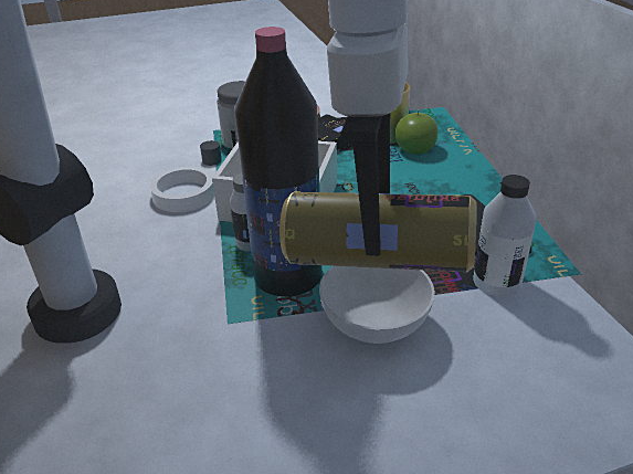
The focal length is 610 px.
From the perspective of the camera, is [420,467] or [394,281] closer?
[420,467]

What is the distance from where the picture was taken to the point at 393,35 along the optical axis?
0.336 m

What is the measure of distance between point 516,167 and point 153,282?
0.919 meters

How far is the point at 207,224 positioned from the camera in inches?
34.76

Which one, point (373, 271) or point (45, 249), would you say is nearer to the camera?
point (45, 249)

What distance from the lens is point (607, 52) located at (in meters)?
1.048

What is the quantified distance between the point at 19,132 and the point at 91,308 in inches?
8.74

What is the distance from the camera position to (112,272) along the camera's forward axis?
801 millimetres

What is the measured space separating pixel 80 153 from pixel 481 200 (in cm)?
68.9

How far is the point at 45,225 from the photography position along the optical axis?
24.14 inches

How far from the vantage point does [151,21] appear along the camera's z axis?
5.560 feet

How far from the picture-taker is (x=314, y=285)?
29.97 inches

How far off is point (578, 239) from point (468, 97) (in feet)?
1.566

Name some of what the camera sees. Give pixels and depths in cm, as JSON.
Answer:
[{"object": "bottle", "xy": [505, 239], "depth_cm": 69.0}, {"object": "bowl", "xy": [376, 302], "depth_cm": 73.1}]

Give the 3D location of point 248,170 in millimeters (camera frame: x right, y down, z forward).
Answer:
(-74, -72, 663)

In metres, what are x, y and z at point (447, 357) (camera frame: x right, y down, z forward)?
(0.143, 0.131, 0.663)

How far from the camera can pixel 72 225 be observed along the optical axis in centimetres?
65.4
